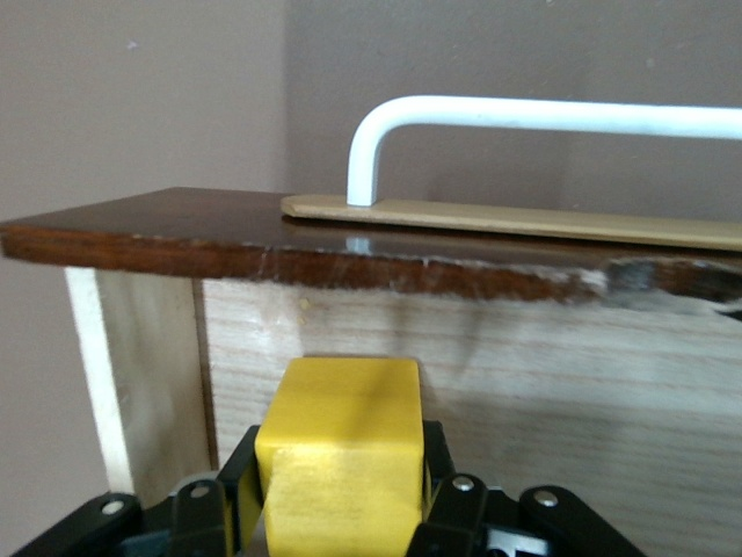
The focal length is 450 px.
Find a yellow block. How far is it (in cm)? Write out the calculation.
Position in the image: (339, 443)
Endpoints: (257, 457), (422, 457)
Size in the image = 422 - 257 = 165 px
Physical size ~ 4.8 cm
Depth = focal length * physical size / size in the image = 450 * 4.8 / 165 = 13.1 cm
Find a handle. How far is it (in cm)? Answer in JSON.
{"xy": [442, 110], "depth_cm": 12.0}
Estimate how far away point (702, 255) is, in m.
0.109
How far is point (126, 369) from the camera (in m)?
0.144
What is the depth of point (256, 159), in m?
0.277
